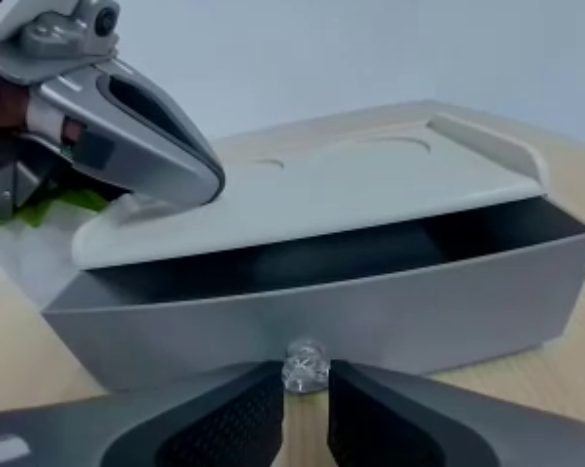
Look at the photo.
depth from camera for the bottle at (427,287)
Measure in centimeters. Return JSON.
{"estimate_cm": null}
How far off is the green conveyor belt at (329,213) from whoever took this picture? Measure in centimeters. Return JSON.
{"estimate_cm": null}
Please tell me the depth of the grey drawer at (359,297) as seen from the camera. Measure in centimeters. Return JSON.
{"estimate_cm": 10.6}
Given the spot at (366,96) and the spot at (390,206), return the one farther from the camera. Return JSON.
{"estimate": "spot at (366,96)"}
